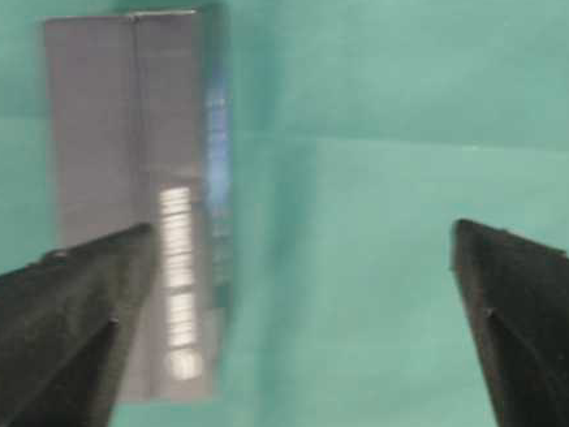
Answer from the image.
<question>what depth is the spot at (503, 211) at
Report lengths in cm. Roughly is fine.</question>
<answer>I'd say 39cm.</answer>
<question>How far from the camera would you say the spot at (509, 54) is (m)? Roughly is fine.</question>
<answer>About 0.37m from the camera.</answer>
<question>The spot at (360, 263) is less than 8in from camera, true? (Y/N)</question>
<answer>N</answer>
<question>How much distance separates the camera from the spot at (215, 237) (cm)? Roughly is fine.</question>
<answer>It's roughly 33cm from the lens.</answer>
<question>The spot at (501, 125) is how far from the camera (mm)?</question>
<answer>377mm.</answer>
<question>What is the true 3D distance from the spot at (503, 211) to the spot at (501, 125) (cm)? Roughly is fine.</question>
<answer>Somewhere around 4cm.</answer>
